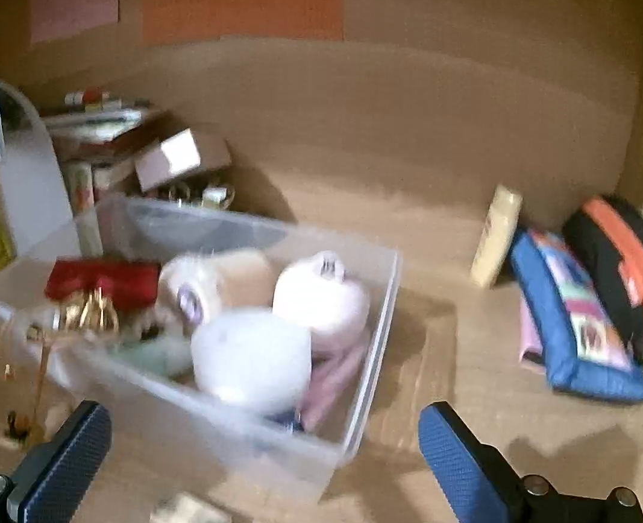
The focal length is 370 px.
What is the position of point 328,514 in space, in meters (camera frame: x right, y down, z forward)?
(0.008, 0.135, 0.168)

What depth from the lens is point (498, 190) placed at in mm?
321

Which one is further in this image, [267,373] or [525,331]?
[525,331]

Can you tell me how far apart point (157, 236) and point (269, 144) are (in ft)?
0.482

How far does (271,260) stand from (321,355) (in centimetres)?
9.3

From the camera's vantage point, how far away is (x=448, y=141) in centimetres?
33.9

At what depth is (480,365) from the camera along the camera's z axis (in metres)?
0.272

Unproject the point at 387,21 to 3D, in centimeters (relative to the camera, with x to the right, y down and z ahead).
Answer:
(6.8, -22.0, 28.8)

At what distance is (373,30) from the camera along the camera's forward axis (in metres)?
0.295

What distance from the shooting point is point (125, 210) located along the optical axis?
0.302m

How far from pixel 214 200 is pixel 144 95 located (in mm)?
161

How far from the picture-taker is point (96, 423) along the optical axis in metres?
0.082

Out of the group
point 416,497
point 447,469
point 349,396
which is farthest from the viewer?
point 349,396

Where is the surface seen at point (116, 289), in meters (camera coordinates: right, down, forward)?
(-0.123, 0.015, 0.200)

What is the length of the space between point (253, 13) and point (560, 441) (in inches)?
17.49

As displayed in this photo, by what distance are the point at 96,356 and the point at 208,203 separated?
209 mm

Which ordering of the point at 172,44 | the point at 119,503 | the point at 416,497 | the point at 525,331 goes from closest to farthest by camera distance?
the point at 119,503 → the point at 416,497 → the point at 525,331 → the point at 172,44

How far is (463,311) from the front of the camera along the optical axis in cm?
32.6

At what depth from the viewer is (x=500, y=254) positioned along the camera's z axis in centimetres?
33.1

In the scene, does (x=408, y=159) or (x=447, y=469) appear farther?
(x=408, y=159)

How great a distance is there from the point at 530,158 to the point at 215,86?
1.070 feet

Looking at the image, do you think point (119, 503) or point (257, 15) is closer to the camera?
point (119, 503)

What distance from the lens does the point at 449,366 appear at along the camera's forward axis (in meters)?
0.269
